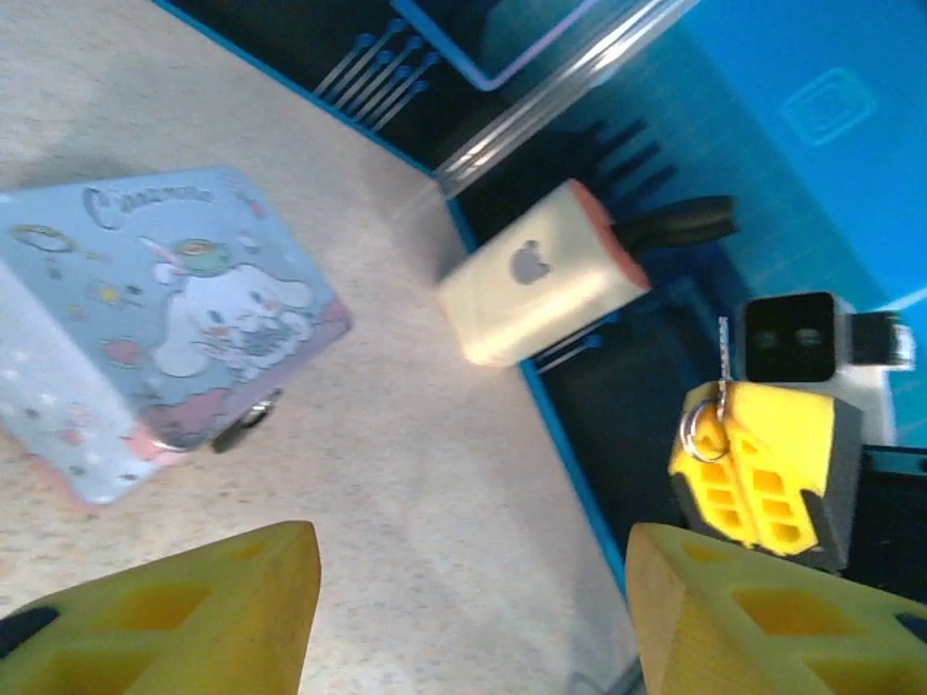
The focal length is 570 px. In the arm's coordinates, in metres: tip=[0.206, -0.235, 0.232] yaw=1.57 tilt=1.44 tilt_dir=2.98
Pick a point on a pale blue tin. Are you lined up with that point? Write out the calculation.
Pale blue tin: at (145, 317)
Going straight down, the gripper lands: below the picture
Gap right in the picture ≈ -0.047 m
Gap up in the picture ≈ 0.147 m
Picture right, in the arm's axes = (cos(yaw), sin(yaw)) = (cos(1.57), sin(1.57)) = (0.001, 1.000)
Picture up, in the arm's axes = (-sin(yaw), cos(yaw)) = (-1.000, 0.001)
Move = gap right × picture right + gap up × picture up = -0.047 × (0.001, 1.000) + 0.147 × (-1.000, 0.001) = (-0.147, -0.047) m
Goal = tip + move = (0.206, -0.235) + (-0.147, -0.047) = (0.059, -0.282) m
Distance to move = √((-0.147)² + (-0.047)²) = 0.154 m
Lined up (within 0.02 m)? 0.154 ≥ 0.02, so no
